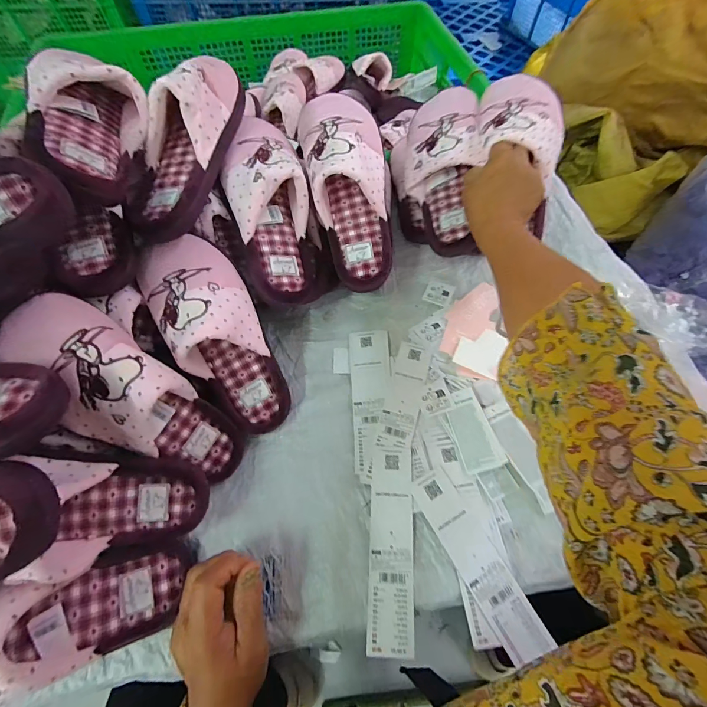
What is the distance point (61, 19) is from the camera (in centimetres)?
118.8

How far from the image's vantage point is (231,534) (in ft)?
1.21

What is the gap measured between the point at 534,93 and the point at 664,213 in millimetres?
613

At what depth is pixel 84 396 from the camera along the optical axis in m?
0.30

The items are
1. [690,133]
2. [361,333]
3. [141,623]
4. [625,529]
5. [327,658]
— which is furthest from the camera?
[690,133]

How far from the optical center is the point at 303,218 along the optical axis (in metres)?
0.43

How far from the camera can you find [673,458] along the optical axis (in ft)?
0.59

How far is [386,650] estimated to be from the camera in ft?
1.06

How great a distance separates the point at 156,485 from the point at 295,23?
1.18 metres

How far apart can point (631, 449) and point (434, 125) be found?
1.567 ft

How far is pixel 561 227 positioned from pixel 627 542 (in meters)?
0.52

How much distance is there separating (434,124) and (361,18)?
0.77 m

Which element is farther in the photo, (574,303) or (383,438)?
(383,438)

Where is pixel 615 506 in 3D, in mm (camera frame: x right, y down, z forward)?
(135, 78, 181)

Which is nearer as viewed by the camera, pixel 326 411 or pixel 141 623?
pixel 141 623

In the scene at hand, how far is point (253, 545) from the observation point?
36.3cm

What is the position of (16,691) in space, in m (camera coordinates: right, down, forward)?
(-0.233, 0.234, 0.244)

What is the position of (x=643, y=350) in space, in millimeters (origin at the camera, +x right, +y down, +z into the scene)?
(189, -2, 231)

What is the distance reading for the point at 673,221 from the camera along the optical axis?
78.3 cm

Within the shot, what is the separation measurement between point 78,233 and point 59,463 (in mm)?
220

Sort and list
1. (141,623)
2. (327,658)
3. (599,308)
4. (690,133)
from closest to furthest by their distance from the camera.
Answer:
(599,308), (141,623), (327,658), (690,133)

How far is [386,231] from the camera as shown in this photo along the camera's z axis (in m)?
0.44
